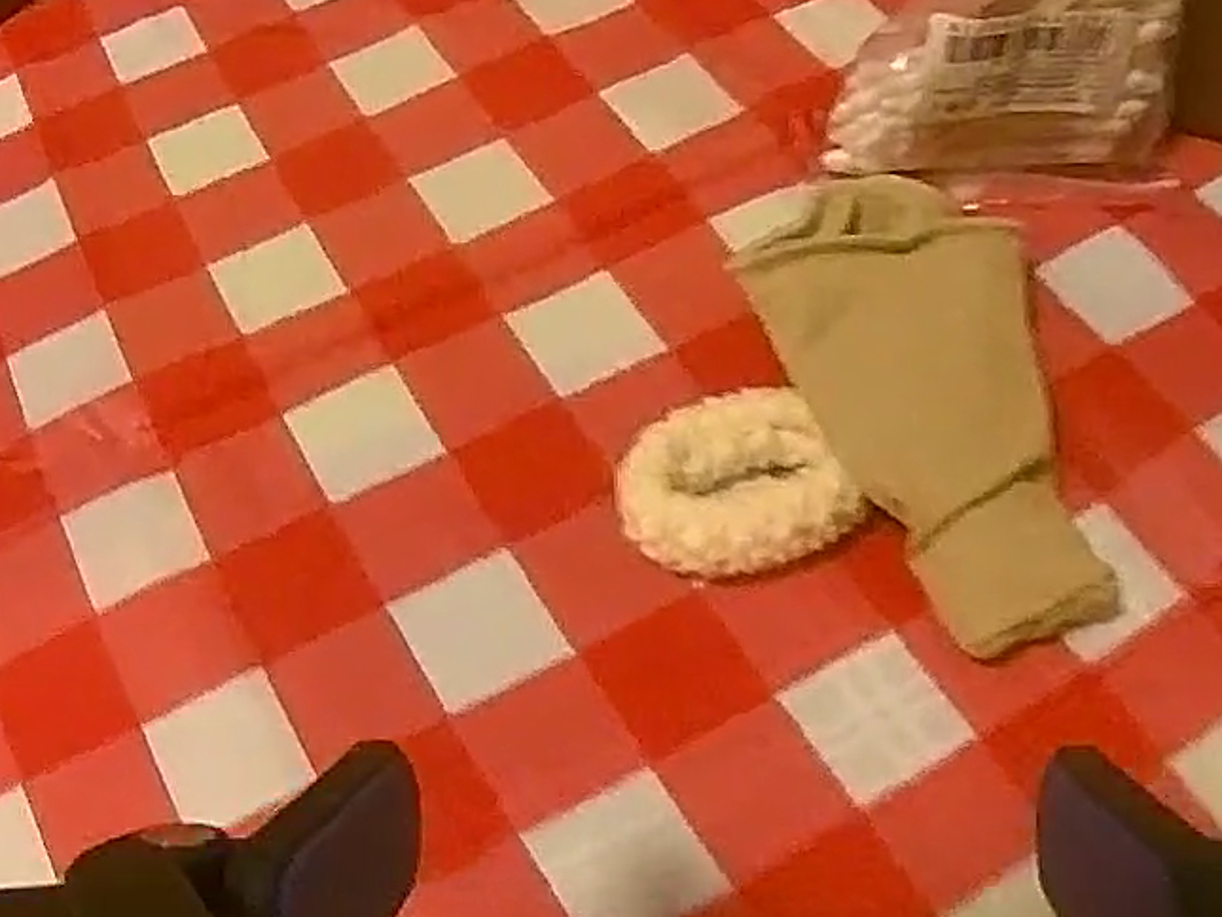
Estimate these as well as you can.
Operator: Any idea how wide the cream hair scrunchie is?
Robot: about 44 mm
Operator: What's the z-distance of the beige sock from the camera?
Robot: about 279 mm
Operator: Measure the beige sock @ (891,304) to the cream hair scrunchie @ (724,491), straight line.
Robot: about 50 mm
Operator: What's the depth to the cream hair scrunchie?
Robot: about 278 mm
